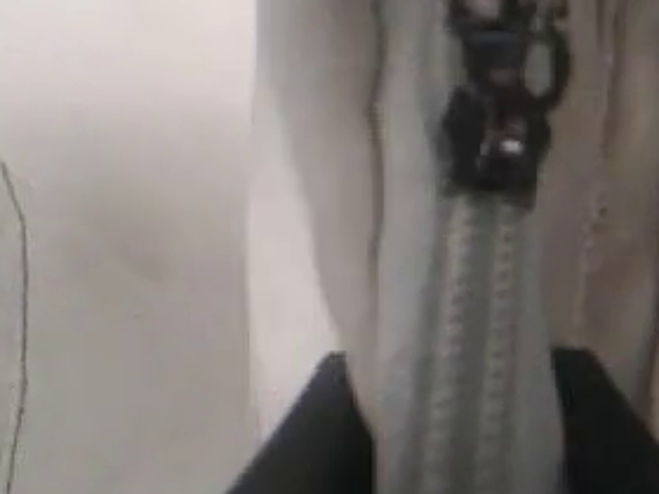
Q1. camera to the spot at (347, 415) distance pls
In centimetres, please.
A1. 10.3

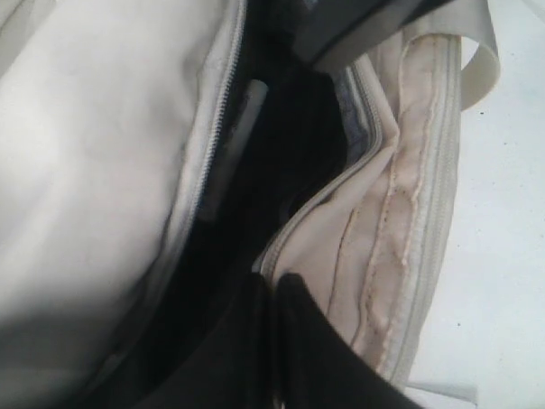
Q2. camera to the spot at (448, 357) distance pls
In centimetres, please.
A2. 23.7

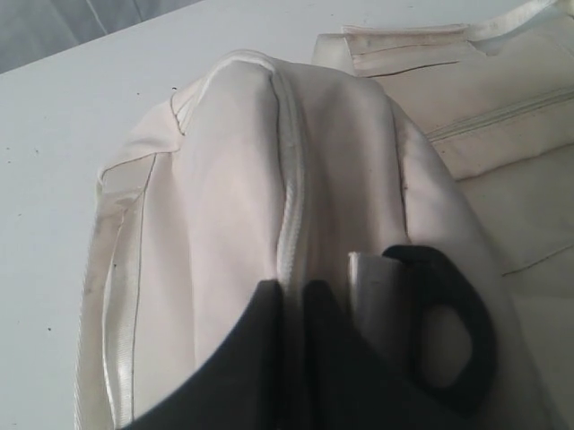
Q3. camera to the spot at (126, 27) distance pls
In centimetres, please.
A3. 46.0

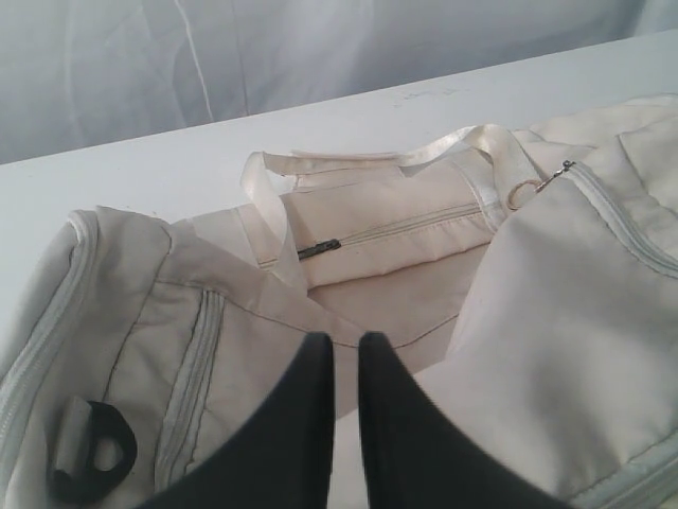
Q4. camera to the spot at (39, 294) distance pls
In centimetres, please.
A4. 24.9

